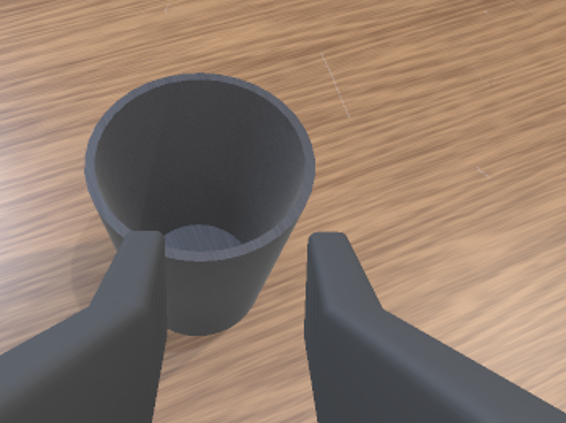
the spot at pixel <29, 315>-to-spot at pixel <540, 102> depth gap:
3.3 in
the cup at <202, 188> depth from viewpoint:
10.5 in
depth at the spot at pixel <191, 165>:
10.1 in
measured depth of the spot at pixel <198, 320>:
9.7 in
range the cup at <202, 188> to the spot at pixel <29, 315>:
3.1 in
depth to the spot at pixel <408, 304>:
11.1 in
